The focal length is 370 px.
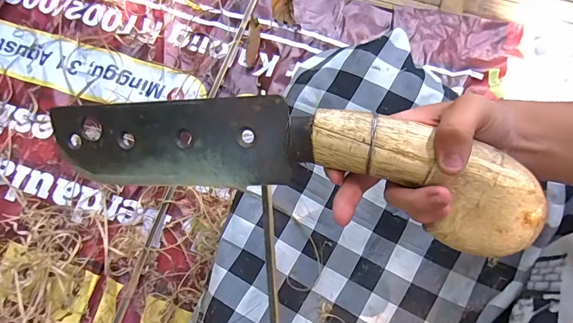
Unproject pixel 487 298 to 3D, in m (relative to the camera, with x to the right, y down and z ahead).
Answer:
(0.208, 0.142, 0.381)

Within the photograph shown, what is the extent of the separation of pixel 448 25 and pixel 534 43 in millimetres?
156

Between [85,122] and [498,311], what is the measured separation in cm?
41.4

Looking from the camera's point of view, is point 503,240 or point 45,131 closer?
point 503,240

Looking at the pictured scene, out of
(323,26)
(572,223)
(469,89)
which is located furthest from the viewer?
(323,26)

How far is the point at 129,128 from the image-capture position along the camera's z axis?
30.3 cm

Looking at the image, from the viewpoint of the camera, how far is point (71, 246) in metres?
0.57

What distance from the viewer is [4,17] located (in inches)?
27.73

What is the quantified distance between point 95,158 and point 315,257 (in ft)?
0.80

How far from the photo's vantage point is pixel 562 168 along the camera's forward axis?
288mm

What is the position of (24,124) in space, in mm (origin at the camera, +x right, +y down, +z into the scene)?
(-455, -64, 637)

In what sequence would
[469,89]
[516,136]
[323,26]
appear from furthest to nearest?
[323,26], [469,89], [516,136]

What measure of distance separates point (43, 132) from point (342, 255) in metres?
0.56

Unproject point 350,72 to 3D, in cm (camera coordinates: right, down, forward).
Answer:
(7.2, -9.9, 41.0)

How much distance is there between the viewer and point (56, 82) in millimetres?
660

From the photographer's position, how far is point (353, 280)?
40.2 cm

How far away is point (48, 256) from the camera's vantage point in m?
0.56

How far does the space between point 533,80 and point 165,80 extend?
63.8 centimetres

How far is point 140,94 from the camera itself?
0.65 m

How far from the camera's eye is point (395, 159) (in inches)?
9.49

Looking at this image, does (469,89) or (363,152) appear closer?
(363,152)

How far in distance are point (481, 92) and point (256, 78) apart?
0.39m

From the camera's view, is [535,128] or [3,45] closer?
[535,128]
